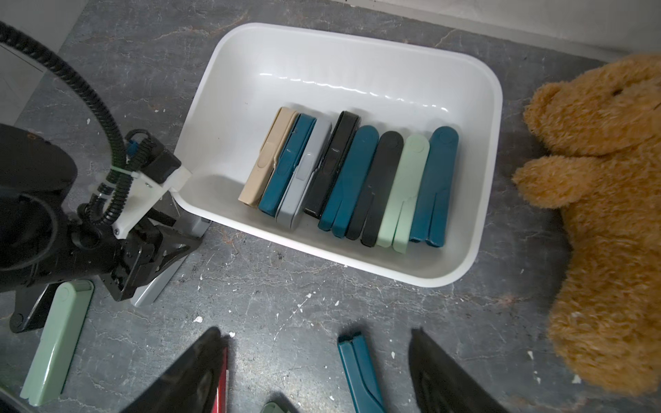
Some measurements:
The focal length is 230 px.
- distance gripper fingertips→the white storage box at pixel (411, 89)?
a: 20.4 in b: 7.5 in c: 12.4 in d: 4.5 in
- c
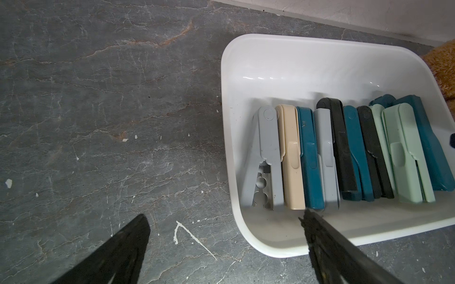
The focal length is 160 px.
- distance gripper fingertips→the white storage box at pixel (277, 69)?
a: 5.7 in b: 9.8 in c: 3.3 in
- b
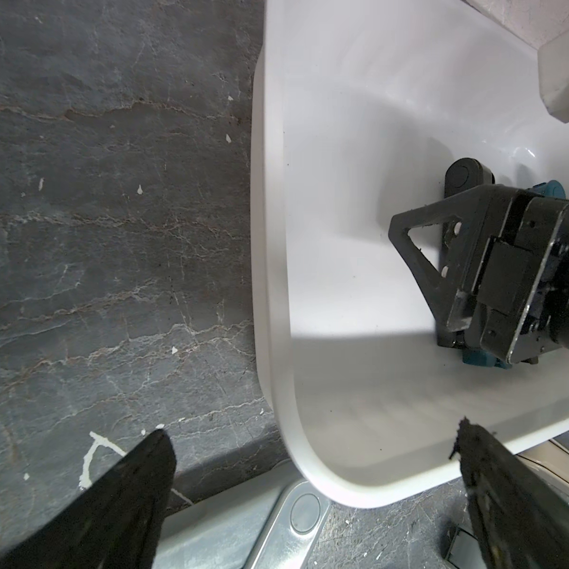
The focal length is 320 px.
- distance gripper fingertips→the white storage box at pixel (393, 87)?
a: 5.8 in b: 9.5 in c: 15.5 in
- b
